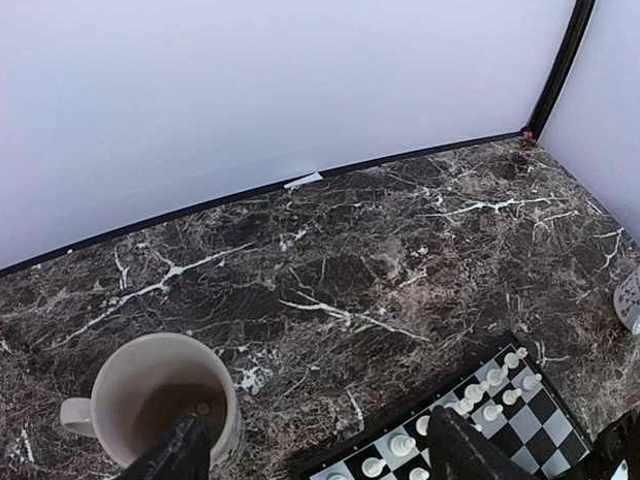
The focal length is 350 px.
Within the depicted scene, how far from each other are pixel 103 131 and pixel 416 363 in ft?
1.421

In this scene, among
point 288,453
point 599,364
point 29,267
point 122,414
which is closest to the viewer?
point 122,414

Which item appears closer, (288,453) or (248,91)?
(288,453)

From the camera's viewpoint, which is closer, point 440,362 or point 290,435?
point 290,435

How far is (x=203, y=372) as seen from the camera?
22.8 cm

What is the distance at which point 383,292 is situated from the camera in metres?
0.401

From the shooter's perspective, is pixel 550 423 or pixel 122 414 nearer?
pixel 122 414

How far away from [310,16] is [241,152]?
0.662 ft

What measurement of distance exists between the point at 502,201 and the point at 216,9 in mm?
491

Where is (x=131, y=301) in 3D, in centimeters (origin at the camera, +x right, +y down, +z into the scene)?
(-21.8, 7.1, 36.6)

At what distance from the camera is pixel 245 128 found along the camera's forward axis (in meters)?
0.438

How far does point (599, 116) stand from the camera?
0.563 metres

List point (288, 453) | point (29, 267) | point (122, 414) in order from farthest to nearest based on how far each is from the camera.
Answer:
1. point (29, 267)
2. point (288, 453)
3. point (122, 414)

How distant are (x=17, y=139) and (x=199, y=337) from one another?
312 millimetres

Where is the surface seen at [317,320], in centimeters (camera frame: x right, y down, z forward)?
(-0.3, 8.6, 37.3)

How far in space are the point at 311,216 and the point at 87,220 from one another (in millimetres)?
312

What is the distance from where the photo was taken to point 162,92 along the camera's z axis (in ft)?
1.143

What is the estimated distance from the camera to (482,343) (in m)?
0.363

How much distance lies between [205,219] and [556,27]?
0.754 metres

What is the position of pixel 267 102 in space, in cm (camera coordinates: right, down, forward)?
(-6.5, -17.4, 42.3)

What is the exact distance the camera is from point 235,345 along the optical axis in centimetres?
34.6

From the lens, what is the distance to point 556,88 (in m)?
0.622

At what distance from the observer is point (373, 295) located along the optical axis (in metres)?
0.397
